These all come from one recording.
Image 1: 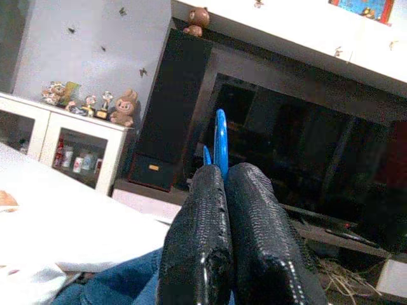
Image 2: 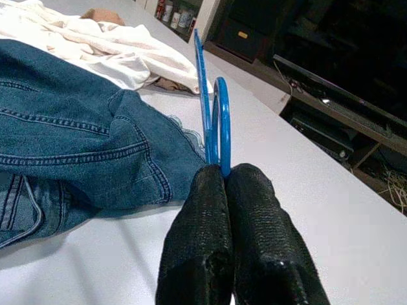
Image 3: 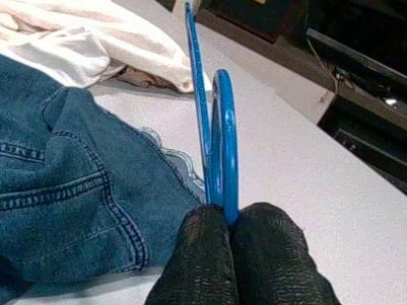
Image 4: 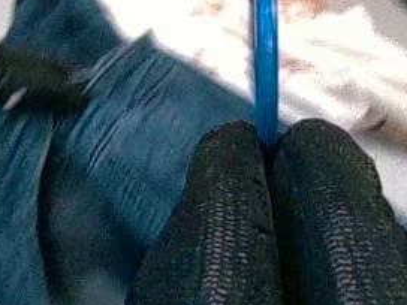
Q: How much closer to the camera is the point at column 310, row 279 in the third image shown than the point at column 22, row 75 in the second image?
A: 10.9 in.
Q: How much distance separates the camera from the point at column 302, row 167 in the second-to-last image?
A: 22.0 in.
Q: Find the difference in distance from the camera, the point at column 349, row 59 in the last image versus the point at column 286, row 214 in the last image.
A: 19.8 in.
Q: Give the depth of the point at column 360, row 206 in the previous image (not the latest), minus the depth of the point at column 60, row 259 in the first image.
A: 9.0 in.
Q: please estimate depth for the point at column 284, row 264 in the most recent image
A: 2.7 in.
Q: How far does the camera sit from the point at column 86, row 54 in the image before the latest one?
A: 18.7 in.
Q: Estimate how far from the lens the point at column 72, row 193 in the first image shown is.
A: 27.1 in.
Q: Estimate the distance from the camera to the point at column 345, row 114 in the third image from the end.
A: 54.2 in.
